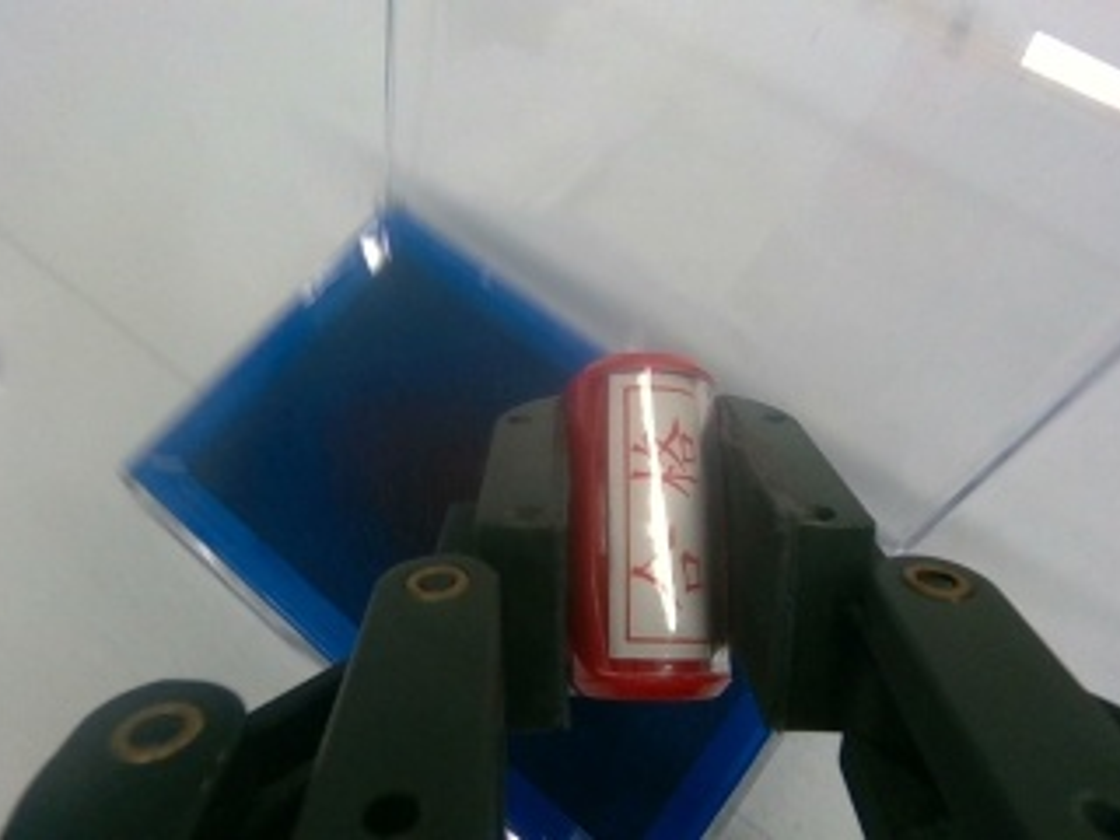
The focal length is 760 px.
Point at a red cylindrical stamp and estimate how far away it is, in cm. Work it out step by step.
Position in the image: (638, 400)
Edge pixels: (640, 354), (650, 697)
Span in pixels = sqrt((650 - 640)^2 + (697 - 354)^2) = 343 px
Actual span: about 4.0 cm
Depth = focal length * actual span / span in pixels = 760 * 4.0 / 343 = 8.9 cm
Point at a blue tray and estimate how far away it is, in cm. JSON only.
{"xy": [309, 470], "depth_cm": 15.7}
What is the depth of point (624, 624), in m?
0.09
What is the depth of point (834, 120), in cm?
19.9
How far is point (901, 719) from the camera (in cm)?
6.4
